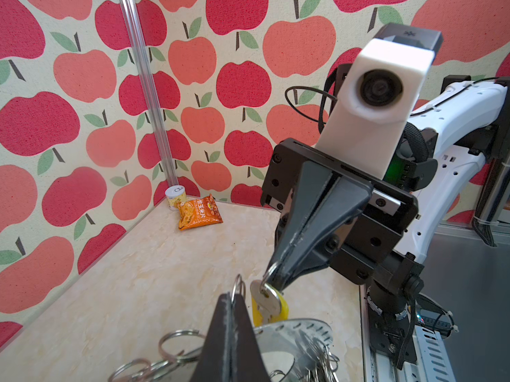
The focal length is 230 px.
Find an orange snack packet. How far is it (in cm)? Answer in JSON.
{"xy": [199, 213], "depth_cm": 77.6}
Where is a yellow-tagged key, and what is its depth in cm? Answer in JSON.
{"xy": [270, 306], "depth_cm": 11.5}
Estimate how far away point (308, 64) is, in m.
0.622
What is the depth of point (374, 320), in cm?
44.8
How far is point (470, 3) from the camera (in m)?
0.462
